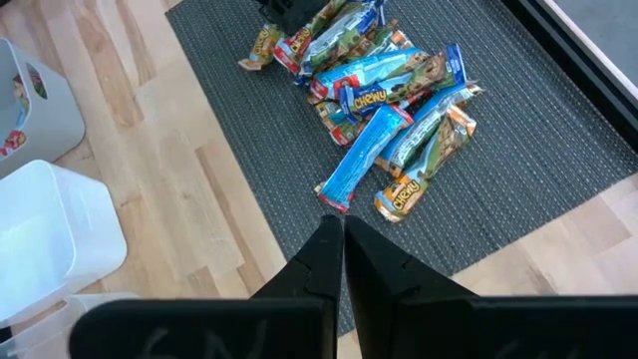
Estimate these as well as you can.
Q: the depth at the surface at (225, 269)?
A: Roughly 374 mm.
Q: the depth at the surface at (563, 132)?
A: Roughly 327 mm.
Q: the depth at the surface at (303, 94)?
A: Roughly 395 mm.
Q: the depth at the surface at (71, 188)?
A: Roughly 361 mm.
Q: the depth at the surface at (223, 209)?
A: Roughly 389 mm.
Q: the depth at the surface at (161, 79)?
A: Roughly 445 mm.
